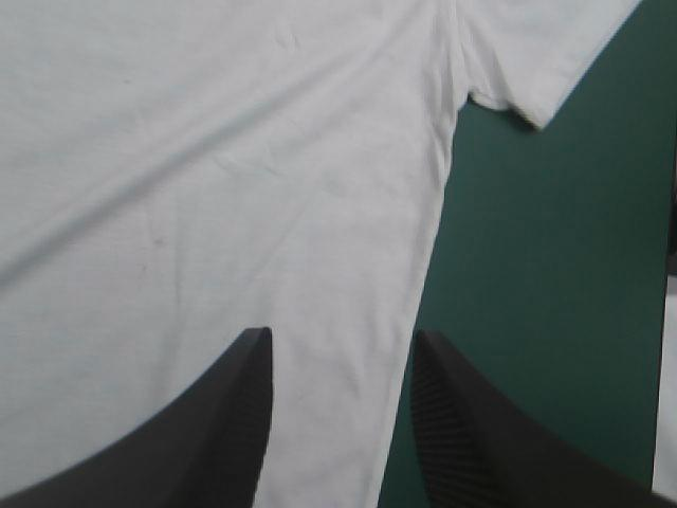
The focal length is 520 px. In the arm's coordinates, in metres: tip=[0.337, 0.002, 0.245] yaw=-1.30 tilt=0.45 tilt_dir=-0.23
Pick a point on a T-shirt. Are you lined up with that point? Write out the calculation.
T-shirt: at (226, 166)
Going straight down, the gripper lands at: (270, 294)
Offset right in the picture ≈ -0.025 m
Offset up in the picture ≈ 0.070 m
Picture right, in the arm's axes = (cos(yaw), sin(yaw)) = (cos(-1.30), sin(-1.30)) = (0.267, -0.964)
Picture up, in the arm's axes = (-sin(yaw), cos(yaw)) = (0.964, 0.267)
Move = offset right × picture right + offset up × picture up = -0.025 × (0.267, -0.964) + 0.070 × (0.964, 0.267) = (0.061, 0.043) m
Goal = tip + move = (0.337, 0.002) + (0.061, 0.043) = (0.398, 0.045) m
Length of the move = √(0.061² + 0.043²) = 0.075 m
Lined up (within 0.02 m)? 0.075 ≥ 0.02, so no
